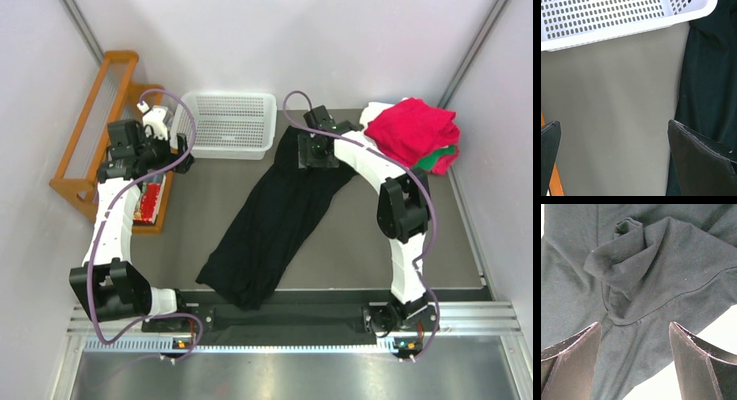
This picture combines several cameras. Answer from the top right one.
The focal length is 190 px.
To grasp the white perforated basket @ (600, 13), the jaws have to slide left.
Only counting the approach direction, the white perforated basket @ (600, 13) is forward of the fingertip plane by 0.316 metres.
